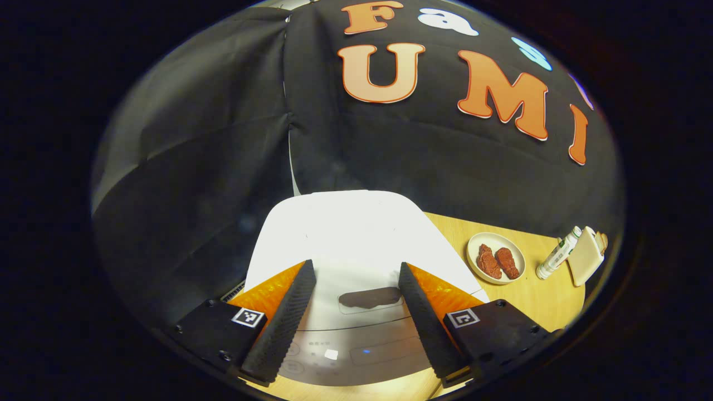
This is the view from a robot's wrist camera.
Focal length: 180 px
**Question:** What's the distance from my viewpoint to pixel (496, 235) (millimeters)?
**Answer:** Roughly 390 mm

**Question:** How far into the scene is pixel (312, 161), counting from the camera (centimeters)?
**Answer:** Roughly 75.2 cm

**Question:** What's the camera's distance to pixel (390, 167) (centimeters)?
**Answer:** Roughly 61.5 cm

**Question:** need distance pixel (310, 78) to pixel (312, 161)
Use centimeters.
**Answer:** Roughly 41.3 cm

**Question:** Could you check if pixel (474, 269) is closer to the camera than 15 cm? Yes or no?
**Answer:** No

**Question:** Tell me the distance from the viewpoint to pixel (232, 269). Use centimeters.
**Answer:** Roughly 60.7 cm

